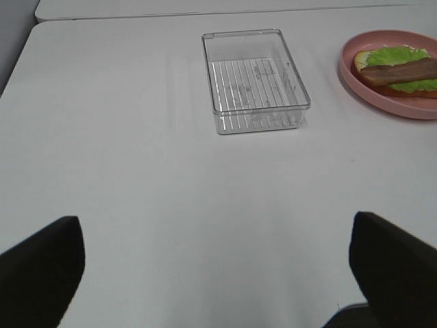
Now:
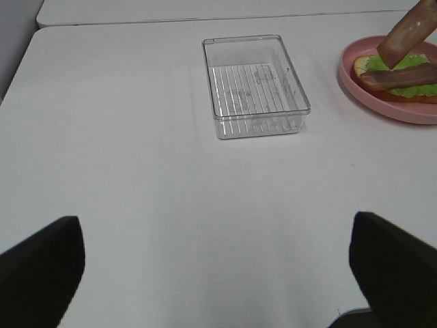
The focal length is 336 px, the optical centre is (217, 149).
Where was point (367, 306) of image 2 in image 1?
[366, 302]
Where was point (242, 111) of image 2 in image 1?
[242, 106]
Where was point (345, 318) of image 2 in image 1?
[345, 312]
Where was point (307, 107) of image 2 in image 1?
[307, 102]
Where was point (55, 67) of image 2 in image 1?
[54, 62]
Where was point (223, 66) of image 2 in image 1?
[223, 61]
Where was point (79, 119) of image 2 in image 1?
[78, 114]
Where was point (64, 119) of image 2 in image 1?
[63, 114]
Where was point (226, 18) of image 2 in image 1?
[225, 12]
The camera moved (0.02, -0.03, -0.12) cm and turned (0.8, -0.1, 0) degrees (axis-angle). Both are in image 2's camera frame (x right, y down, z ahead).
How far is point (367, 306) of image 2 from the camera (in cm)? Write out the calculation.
Match in image 1: (366, 302)
Lens distortion: small
Corrected for the turn = (366, 302) rotated by (-0.8, 0.1, 0) degrees = (368, 308)
Shift in y = 308 - 306 = 2 px, too small to triangulate
Estimated depth ≈ 33.9 cm
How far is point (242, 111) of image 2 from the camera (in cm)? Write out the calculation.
Match in image 1: (242, 106)
Lens distortion: small
Corrected for the turn = (242, 106) rotated by (-0.8, 0.1, 0) degrees = (243, 111)
Shift in x = 243 - 242 = 1 px, too small to triangulate
Estimated depth ≈ 52.2 cm
